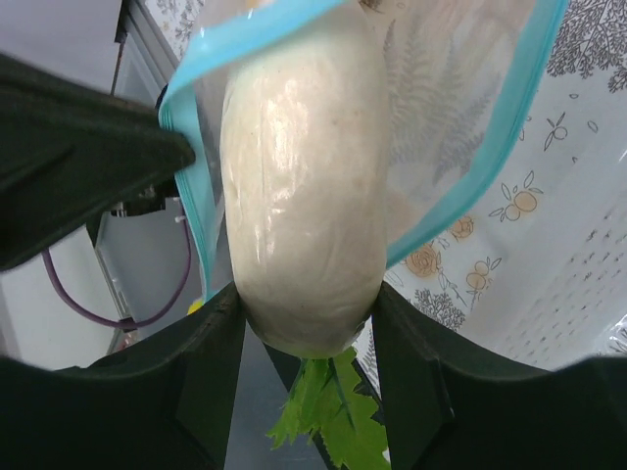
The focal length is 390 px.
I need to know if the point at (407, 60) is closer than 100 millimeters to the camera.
No.
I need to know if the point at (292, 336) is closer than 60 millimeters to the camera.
No.
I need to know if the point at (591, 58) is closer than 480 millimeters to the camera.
Yes.
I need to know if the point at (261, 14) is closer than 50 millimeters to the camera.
No.
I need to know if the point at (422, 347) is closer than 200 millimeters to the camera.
Yes.
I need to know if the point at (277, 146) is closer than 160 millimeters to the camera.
Yes.
